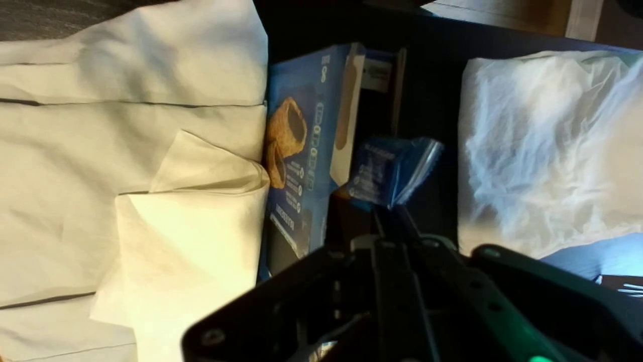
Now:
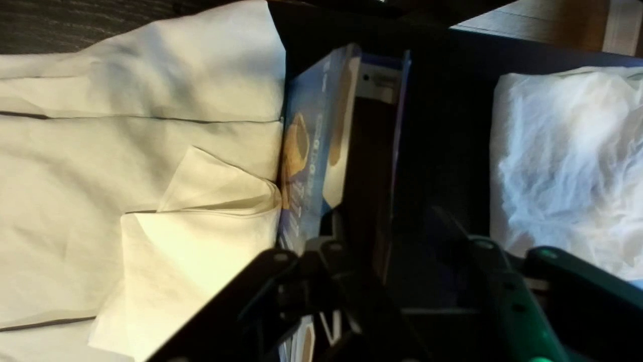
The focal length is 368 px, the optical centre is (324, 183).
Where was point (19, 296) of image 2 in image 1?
[19, 275]
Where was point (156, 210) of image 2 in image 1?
[149, 191]
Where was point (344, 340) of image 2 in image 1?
on the gripper
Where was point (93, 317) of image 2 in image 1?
[93, 292]
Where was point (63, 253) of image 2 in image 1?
[60, 233]
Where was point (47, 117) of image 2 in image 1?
[39, 104]
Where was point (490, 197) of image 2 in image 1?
[458, 173]
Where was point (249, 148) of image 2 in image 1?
[235, 130]
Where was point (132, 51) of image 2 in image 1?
[118, 37]
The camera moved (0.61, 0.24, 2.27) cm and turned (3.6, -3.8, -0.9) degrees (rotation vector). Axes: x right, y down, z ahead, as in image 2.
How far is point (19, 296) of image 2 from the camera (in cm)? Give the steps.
In image 1: (19, 275)
Lens distortion: small
Corrected for the turn = (19, 275) rotated by (-3.6, 3.8, 0.9) degrees = (52, 290)
Shift in x = 52 - 19 = 33 px
Pixels from centre = 52 - 324 = -272 px
Depth = (focal length * move right - pixels from centre * move ahead) / shift = (368 * 0.61 - (-272) * 2.27) / 33 = (224.48 - (-617.44)) / 33 = 841.92 / 33 = 25.5 cm
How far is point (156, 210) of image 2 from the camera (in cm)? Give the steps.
In image 1: (149, 191)
Lens distortion: small
Corrected for the turn = (149, 191) rotated by (-3.6, 3.8, 0.9) degrees = (177, 211)
Shift in x = 177 - 156 = 21 px
Pixels from centre = 177 - 324 = -147 px
Depth = (focal length * move right - pixels from centre * move ahead) / shift = (368 * 0.61 - (-147) * 2.27) / 21 = (224.48 - (-333.69)) / 21 = 558.17 / 21 = 26.6 cm
